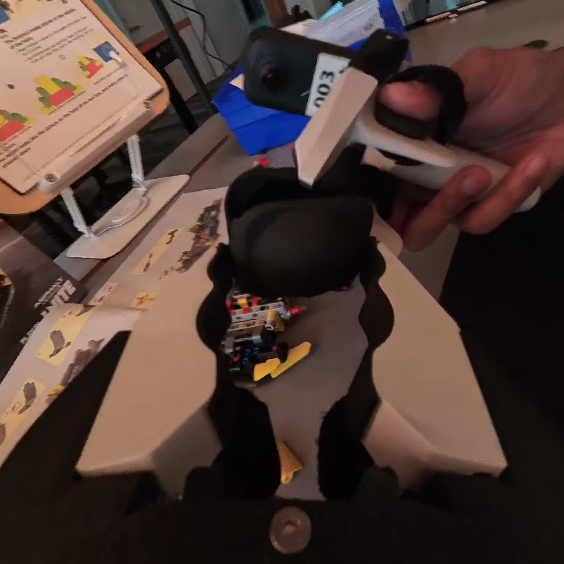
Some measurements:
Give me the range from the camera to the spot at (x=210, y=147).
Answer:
732 mm
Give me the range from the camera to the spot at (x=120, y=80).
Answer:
549 mm
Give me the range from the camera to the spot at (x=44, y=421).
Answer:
70 mm
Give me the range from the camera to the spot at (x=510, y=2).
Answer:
616 mm
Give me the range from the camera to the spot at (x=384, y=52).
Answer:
153 mm
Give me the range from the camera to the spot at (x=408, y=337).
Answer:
89 mm
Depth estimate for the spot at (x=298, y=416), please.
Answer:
238 mm
